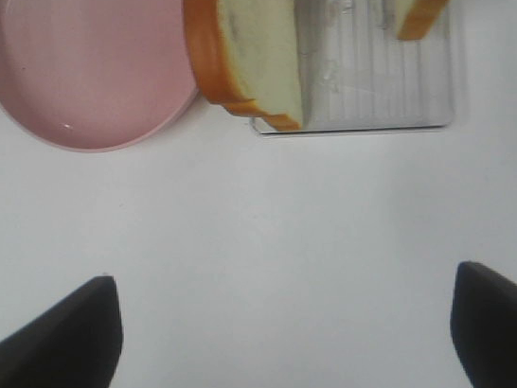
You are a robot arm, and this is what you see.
The pink plate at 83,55 within 70 cm of the fingers' ends?
Answer:
Yes
What's the vertical misalignment between the gripper heading and the bread slice at 239,12, seen in the wrist cam? Tell me briefly.
Answer:
6.6 cm up in the tool frame.
What distance is the bread slice at 239,12 from the camera at? Tell me briefly.
Answer:
Estimated at 24.8 cm.
Left or right: which way must the jaws travel to line up with the bread slice at 239,12? Tell me briefly.
Answer:
Confirmed: left.
